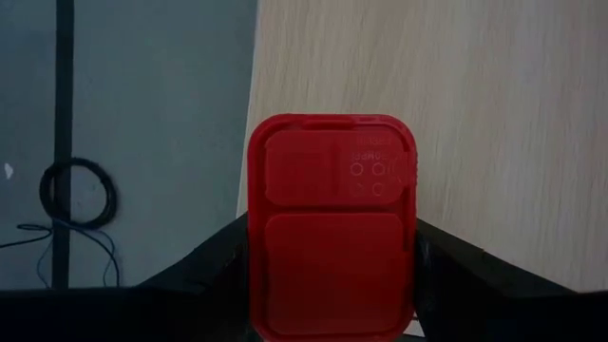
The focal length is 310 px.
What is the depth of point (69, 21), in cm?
116.0
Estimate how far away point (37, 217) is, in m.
1.207
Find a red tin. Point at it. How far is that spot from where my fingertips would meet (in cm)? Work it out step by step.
Where the fingertips would meet: pixel (334, 227), depth: about 11.0 cm
Red tin: pixel (331, 249), depth: about 8.5 cm
Ahead = object depth - fingertip depth = 8.5 - 11.0 = -2.5 cm
Right of the fingertips: about -0.3 cm
Down from the fingertips: about 0.2 cm
Total distance = sqrt(ahead^2 + right^2 + down^2) = sqrt((-2.5)^2 + (-0.3)^2 + 0.2^2) = 2.5 cm
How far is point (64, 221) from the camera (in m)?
1.198
